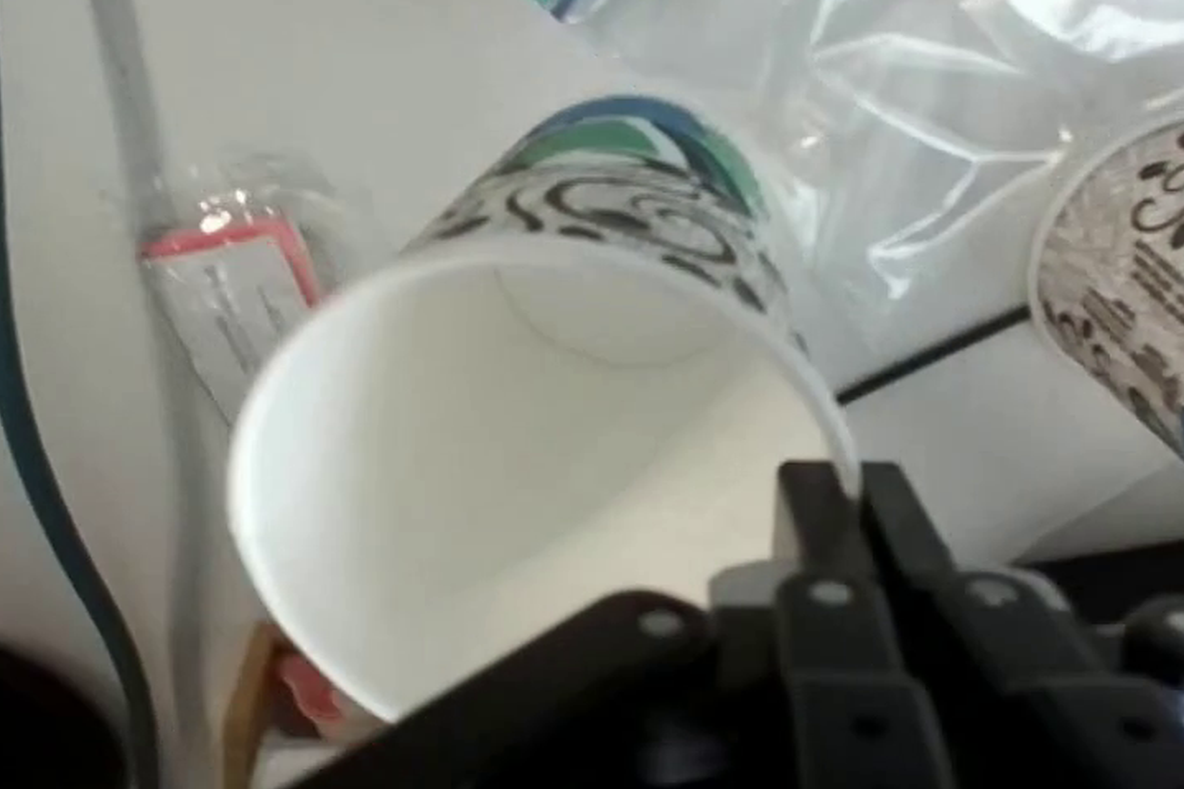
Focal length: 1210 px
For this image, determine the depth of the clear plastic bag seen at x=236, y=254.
338 millimetres
